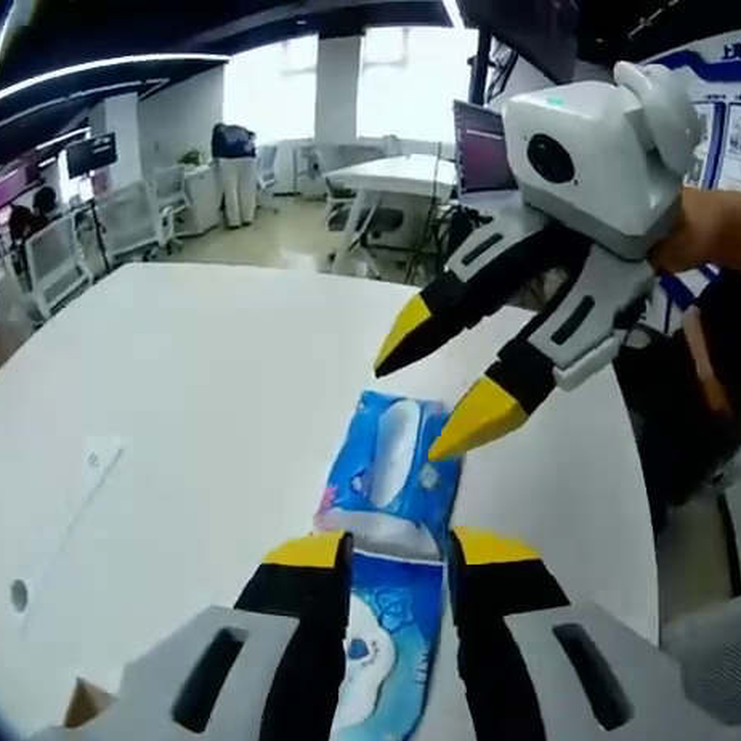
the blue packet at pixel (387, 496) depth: 22.8 cm.
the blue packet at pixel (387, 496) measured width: 9.7 cm.
